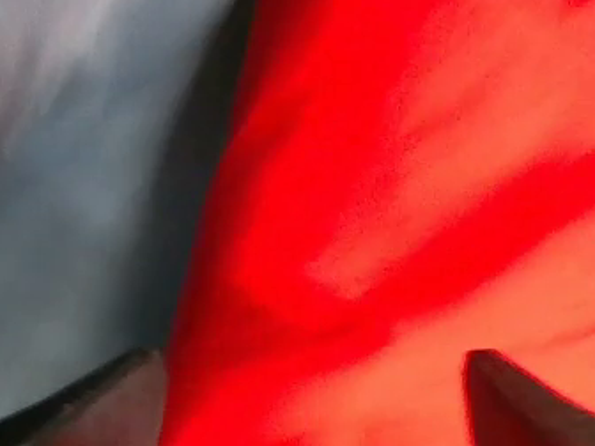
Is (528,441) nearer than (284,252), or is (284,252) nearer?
(528,441)

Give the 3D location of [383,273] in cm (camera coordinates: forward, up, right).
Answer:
(19.3, -1.4, 2.4)

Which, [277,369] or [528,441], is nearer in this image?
[528,441]

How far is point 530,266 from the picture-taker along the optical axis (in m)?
0.20

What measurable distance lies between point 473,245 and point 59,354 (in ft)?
0.39

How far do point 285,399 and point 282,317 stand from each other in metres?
0.02

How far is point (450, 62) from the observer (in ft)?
0.63

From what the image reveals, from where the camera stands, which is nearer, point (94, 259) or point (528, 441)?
point (528, 441)

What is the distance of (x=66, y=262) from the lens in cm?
18.7

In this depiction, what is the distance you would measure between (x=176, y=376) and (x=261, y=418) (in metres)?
0.03

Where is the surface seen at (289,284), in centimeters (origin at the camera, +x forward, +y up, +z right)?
(18.7, -1.7, -0.2)

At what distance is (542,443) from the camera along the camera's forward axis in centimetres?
8.9

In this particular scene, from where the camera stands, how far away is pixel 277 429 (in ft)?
0.61

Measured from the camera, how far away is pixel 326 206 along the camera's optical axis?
0.19 meters

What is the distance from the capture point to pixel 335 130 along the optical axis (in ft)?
0.60

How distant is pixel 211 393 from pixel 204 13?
0.10 metres

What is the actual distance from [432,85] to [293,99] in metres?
0.04

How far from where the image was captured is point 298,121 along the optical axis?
18.2 centimetres

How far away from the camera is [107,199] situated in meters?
0.19

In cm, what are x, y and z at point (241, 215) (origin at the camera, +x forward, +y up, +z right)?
(18.2, 0.2, -1.4)

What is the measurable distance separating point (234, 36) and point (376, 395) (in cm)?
10.6
